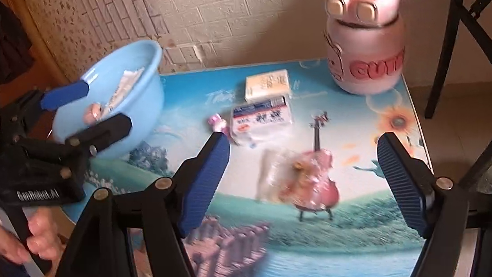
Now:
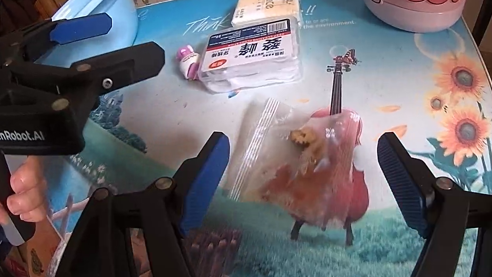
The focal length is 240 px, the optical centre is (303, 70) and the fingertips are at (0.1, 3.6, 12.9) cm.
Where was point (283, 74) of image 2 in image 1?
[284, 131]
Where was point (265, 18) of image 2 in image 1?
[268, 95]
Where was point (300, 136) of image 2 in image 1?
[297, 165]
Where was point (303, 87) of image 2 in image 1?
[296, 138]
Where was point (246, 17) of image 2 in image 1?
[255, 94]
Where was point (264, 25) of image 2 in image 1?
[269, 101]
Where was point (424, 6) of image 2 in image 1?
[368, 80]
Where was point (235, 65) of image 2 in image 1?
[255, 128]
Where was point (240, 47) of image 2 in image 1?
[255, 116]
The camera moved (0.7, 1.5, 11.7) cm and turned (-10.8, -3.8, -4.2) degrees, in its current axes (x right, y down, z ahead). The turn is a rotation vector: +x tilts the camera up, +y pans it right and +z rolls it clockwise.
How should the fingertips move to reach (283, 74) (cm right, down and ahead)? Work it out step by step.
Same point in image 1: (284, 131)
Lens distortion: too large to triangulate
Depth by eye ≈ 17.2 cm
Right of the camera = (x - centre x) · depth / focal length = (283 - 303) · 17.2 / 240 = -1.4 cm
Down from the camera = (y - centre y) · depth / focal length = (74 - 70) · 17.2 / 240 = 0.3 cm
Offset = (right, down, depth) - fingertips = (-1.4, 0.3, 17.2) - (0.1, 3.6, 12.9) = (-1.5, -3.3, 4.3) cm
Between the fingers? no
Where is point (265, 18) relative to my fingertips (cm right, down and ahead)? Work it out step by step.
Same point in image 1: (268, 95)
Lens distortion: small
Without the rotation = (268, 95) rotated by (10.8, 3.8, 4.2) degrees = (284, 48)
Disparity in y = 48 - 18 = 30 px
Pixels from centre = 48 - 70 = -22 px
Depth = (focal length · move down - pixels from centre · move ahead) / disparity = (240 · 1.5 - (-22) · 11.7) / 30 = (360 - (-257.4)) / 30 = 617.4 / 30 = 20.6 cm
Right of the camera = (x - centre x) · depth / focal length = (265 - 303) · 20.6 / 240 = -3.3 cm
Down from the camera = (y - centre y) · depth / focal length = (18 - 70) · 20.6 / 240 = -4.5 cm
Offset = (right, down, depth) - fingertips = (-3.3, -4.5, 20.6) - (0.1, 3.6, 12.9) = (-3.4, -8.1, 7.7) cm
Between the fingers? no
